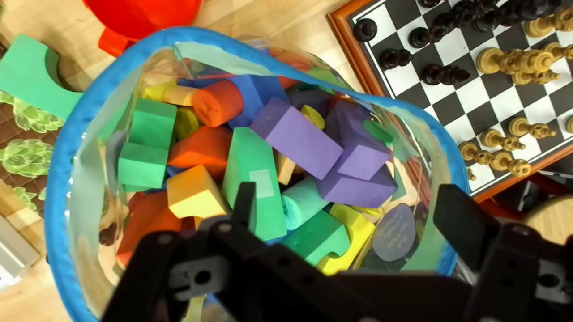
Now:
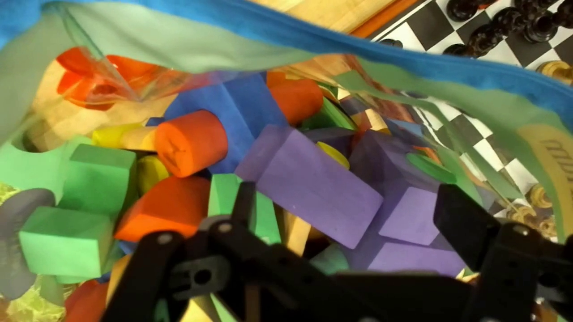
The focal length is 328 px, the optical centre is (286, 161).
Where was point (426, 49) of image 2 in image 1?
[396, 29]
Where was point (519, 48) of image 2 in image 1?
[469, 35]
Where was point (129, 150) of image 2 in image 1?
[172, 104]
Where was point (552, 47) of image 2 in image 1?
[494, 36]
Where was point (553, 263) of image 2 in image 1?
on the gripper
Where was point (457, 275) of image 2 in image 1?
[386, 201]
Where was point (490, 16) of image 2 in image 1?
[451, 5]
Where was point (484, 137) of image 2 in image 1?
[431, 104]
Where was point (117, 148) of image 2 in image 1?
[162, 102]
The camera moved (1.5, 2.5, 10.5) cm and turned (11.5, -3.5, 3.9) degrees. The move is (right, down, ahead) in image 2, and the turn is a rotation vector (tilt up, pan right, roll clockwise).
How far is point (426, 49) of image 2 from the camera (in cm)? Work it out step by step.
Match in image 1: (396, 29)
Lens distortion: small
With the camera's turn undone = (396, 29) rotated by (-11.5, 3.5, -3.9) degrees = (405, 91)
Disparity in y = 91 - 49 = 42 px
Pixels from centre = 91 - 161 = -70 px
Depth = (focal length * move down - pixels from centre * move ahead) / disparity = (328 * 2.5 - (-70) * 10.5) / 42 = (820 - (-735)) / 42 = 1555 / 42 = 37.0 cm
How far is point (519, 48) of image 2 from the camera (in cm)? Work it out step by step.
Match in image 1: (469, 35)
Lens distortion: small
With the camera's turn undone = (469, 35) rotated by (-11.5, 3.5, -3.9) degrees = (478, 91)
Disparity in y = 91 - 48 = 43 px
Pixels from centre = 91 - 161 = -70 px
Depth = (focal length * move down - pixels from centre * move ahead) / disparity = (328 * 2.5 - (-70) * 10.5) / 43 = (820 - (-735)) / 43 = 1555 / 43 = 36.2 cm
